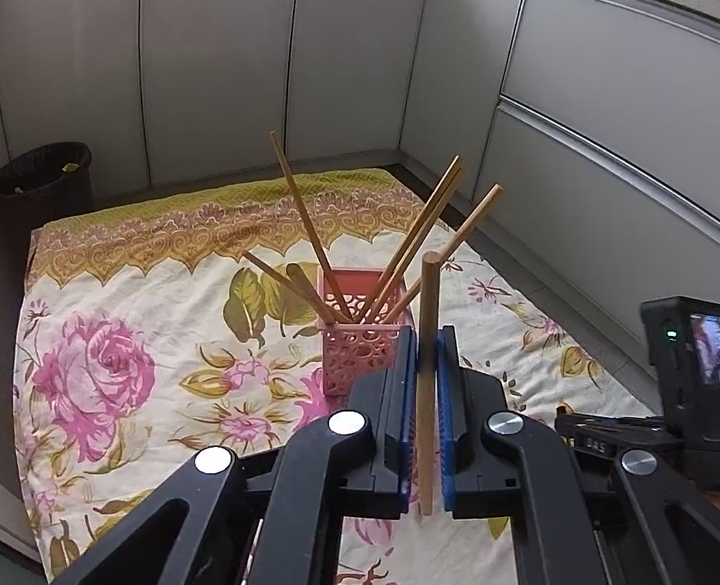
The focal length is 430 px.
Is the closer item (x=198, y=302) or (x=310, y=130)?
(x=198, y=302)

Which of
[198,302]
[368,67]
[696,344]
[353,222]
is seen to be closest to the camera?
[696,344]

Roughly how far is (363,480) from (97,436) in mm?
368

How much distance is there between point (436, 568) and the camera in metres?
0.279

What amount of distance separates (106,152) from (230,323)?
2.612 ft

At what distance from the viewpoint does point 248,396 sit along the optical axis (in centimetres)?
39.0

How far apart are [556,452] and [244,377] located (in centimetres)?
37.2

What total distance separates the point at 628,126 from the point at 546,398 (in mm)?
584

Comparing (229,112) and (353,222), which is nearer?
(353,222)

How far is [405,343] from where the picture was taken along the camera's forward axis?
0.117 metres

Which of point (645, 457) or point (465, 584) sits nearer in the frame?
point (645, 457)

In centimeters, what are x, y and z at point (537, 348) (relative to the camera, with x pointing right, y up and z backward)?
(19.9, -6.7, -45.5)

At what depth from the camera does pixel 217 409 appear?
1.227 ft

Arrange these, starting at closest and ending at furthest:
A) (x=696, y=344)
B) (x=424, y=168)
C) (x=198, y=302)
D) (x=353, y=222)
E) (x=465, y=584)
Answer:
(x=696, y=344), (x=465, y=584), (x=198, y=302), (x=353, y=222), (x=424, y=168)

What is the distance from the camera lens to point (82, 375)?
366mm

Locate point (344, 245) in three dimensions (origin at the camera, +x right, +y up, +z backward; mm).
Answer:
(-22, 63, -571)

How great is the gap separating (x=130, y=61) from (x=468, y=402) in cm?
107.8

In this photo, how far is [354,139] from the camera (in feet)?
4.210

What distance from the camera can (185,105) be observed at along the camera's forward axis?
954 millimetres

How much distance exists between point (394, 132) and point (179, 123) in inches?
27.38

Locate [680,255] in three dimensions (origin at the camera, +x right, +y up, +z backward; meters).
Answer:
(0.592, 0.052, -0.634)

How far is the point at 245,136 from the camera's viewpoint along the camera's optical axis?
1099 mm

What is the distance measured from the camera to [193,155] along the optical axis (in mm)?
1058
